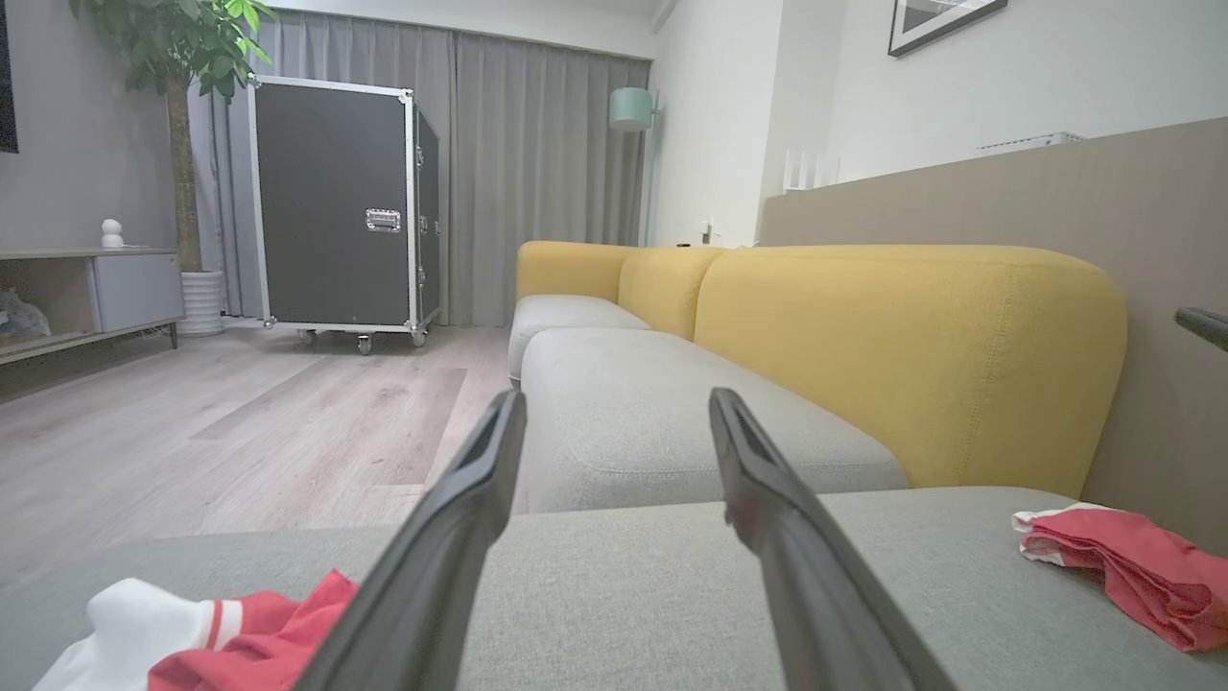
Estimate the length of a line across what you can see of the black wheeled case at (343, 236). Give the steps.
True size ≈ 116.4 cm
Edges: (343, 83), (343, 332)
Size in pixels = 332 - 83 = 249 px
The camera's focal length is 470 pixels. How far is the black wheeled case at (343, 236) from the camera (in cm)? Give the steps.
Depth = focal length · true size / size in pixels = 470 · 116.4 / 249 = 219.7 cm
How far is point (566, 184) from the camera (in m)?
3.485
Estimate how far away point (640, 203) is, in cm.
363.4
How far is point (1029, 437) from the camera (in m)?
0.700
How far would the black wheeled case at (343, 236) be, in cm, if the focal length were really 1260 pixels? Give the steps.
Depth = focal length · true size / size in pixels = 1260 · 116.4 / 249 = 589.0 cm
